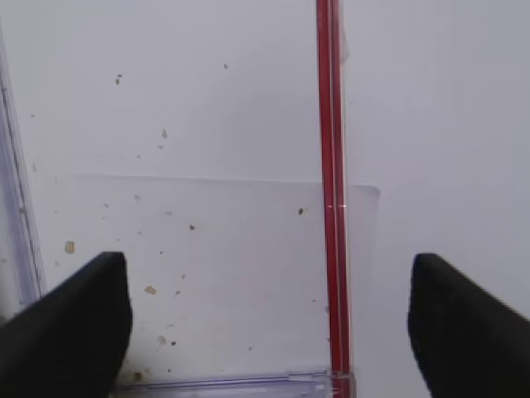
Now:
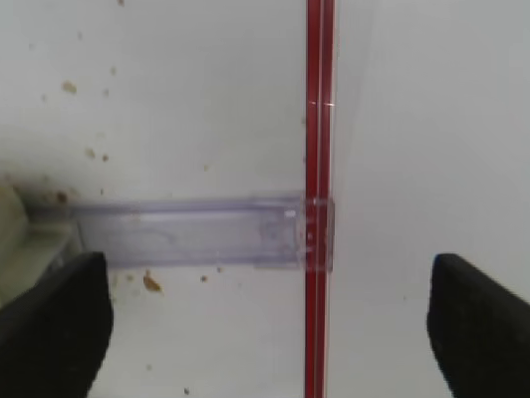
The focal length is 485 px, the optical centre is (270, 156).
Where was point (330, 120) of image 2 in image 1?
[347, 309]
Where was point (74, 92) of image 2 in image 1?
[153, 293]
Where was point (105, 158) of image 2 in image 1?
[173, 343]
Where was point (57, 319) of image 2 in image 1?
on the gripper
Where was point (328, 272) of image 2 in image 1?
out of view
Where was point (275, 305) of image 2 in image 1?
out of view
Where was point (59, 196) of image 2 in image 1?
[135, 374]
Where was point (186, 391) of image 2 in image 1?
out of view
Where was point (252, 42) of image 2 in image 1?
[286, 254]
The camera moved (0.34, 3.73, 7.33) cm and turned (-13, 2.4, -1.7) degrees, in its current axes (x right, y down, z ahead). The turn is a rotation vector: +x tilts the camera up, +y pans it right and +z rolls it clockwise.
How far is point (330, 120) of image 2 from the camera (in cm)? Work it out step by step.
In image 1: (347, 309)
Lens distortion: small
With the camera's turn undone = (347, 309) rotated by (13, -2.4, 1.7) degrees = (321, 196)
Parallax in y = 196 - 120 = 76 px
Pixels from centre = 196 - 156 = 40 px
Depth = (focal length * move down - pixels from centre * move ahead) / parallax = (485 * 3.73 - 40 * 7.33) / 76 = (1809.05 - 293.2) / 76 = 1515.85 / 76 = 19.9 cm
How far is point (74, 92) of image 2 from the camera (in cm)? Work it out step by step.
In image 1: (153, 293)
Lens distortion: small
With the camera's turn undone = (153, 293) rotated by (13, -2.4, 1.7) degrees = (134, 177)
Parallax in y = 177 - 92 = 85 px
Pixels from centre = 177 - 156 = 21 px
Depth = (focal length * move down - pixels from centre * move ahead) / parallax = (485 * 3.73 - 21 * 7.33) / 85 = (1809.05 - 153.93) / 85 = 1655.12 / 85 = 19.5 cm
